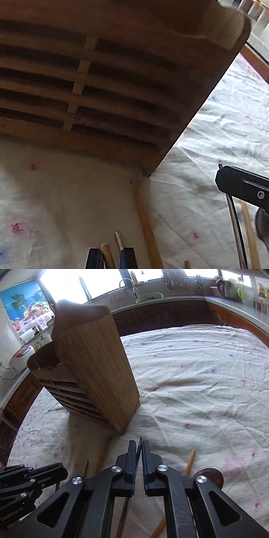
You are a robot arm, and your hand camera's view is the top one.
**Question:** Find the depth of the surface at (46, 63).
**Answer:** 14 centimetres

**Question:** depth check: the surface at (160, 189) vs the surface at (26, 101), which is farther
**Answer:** The surface at (160, 189)

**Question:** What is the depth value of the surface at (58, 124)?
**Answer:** 17 centimetres

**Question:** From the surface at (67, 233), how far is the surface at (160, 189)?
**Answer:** 8 centimetres

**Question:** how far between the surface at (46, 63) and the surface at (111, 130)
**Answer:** 6 centimetres

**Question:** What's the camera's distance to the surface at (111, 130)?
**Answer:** 17 centimetres

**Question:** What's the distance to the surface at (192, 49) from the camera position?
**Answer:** 13 centimetres

